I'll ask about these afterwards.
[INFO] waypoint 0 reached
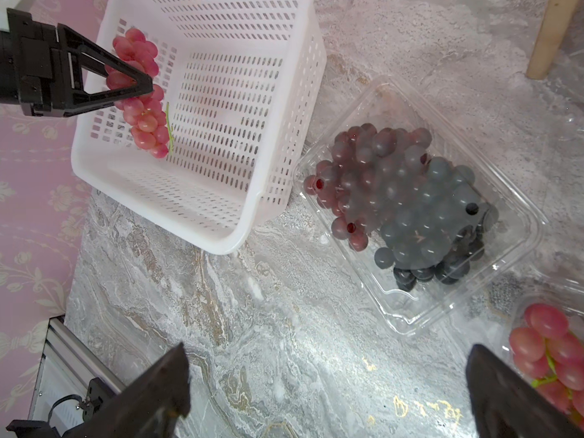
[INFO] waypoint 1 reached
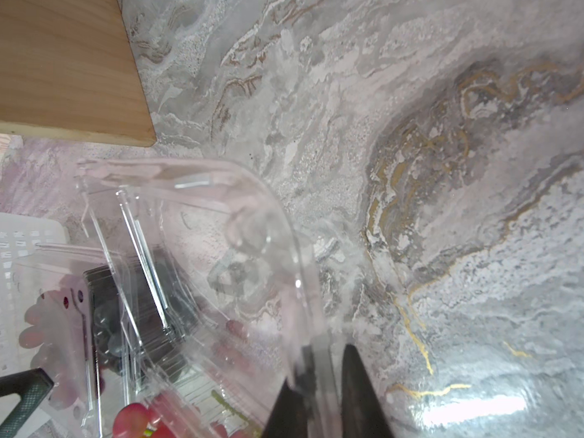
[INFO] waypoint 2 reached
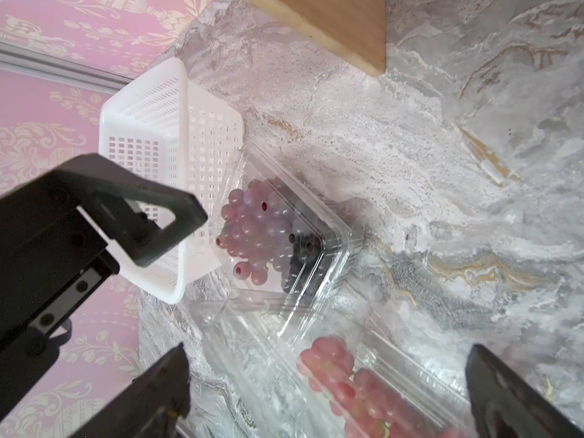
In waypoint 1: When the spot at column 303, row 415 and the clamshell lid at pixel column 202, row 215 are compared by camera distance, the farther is the clamshell lid at pixel column 202, row 215.
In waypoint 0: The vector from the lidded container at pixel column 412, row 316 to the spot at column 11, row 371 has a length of 81 cm.
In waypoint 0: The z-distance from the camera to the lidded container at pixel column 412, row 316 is 27 cm.
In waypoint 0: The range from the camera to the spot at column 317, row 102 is 34 cm.
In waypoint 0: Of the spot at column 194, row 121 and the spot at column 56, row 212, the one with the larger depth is the spot at column 56, row 212.
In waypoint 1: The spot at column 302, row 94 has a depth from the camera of 18 cm.
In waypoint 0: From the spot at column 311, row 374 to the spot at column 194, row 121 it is 37 cm.
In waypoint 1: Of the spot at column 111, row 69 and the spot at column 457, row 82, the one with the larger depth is the spot at column 111, row 69.
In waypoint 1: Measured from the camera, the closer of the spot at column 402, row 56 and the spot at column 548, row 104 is the spot at column 548, row 104.
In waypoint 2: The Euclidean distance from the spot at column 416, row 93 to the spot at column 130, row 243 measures 24 cm.
